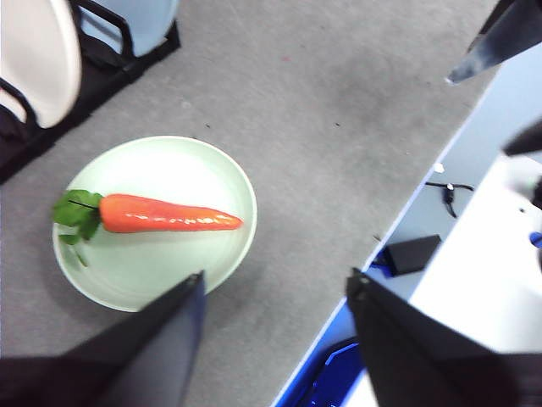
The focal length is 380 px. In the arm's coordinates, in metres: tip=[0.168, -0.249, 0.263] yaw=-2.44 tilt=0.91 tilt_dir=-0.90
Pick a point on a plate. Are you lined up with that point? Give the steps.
Plate: pixel (132, 267)
Going straight down, the gripper lands at: (266, 381)
Offset right in the picture ≈ -0.136 m
Offset up in the picture ≈ 0.102 m
Picture right, in the arm's axes = (cos(yaw), sin(yaw)) = (cos(-2.44), sin(-2.44)) = (-0.764, -0.645)
Picture up, in the arm's axes = (-sin(yaw), cos(yaw)) = (0.645, -0.764)
Move = offset right × picture right + offset up × picture up = -0.136 × (-0.764, -0.645) + 0.102 × (0.645, -0.764) = (0.170, 0.010) m
Target = tip + move = (0.168, -0.249) + (0.170, 0.010) = (0.338, -0.239) m
Length of the move = √(0.170² + 0.010²) = 0.170 m
Lined up (within 0.02 m)? 0.170 ≥ 0.02, so no
